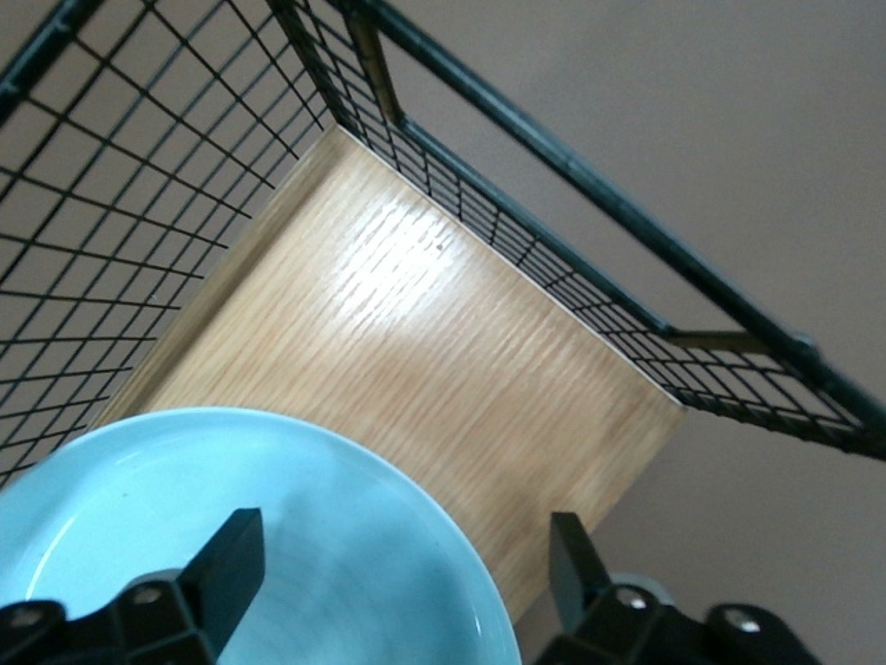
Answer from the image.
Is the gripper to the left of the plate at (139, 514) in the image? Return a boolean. False
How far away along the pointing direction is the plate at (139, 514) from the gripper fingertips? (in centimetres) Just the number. 1.2
